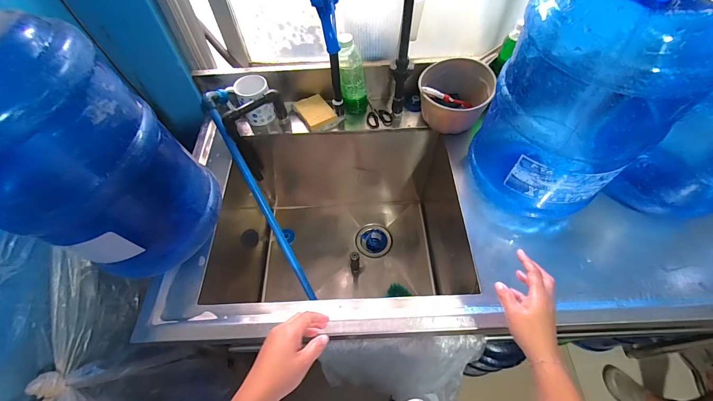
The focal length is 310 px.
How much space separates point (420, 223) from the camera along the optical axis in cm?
102.2

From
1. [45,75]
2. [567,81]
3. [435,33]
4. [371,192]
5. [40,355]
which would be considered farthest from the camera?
[371,192]

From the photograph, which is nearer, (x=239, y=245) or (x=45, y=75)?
(x=45, y=75)

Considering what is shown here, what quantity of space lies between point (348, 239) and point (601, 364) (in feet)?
3.843

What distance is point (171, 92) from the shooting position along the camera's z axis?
0.885 m

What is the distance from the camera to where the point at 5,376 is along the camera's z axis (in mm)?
514

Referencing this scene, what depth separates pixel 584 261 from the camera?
617mm

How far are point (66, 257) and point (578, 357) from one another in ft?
5.437

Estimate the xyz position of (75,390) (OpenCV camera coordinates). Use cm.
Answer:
(-49.8, 33.6, 55.3)

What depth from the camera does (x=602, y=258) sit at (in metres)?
0.612

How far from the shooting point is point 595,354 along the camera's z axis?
126.1 cm

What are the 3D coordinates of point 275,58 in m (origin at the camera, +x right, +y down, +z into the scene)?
(-0.233, -0.406, 0.897)

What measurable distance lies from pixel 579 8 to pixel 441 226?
0.706m

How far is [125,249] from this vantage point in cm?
49.1

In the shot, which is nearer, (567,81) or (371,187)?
(567,81)

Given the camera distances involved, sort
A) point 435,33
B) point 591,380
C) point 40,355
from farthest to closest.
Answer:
point 591,380
point 435,33
point 40,355

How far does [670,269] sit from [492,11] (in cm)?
68.5

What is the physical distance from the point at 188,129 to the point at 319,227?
1.669ft

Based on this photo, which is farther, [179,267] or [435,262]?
[435,262]

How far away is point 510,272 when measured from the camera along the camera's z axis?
57.5 cm

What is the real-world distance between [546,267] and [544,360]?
266 millimetres

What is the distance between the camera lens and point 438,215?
1.039 metres

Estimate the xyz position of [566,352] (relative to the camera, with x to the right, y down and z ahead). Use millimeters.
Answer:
(853, 617, 1268)
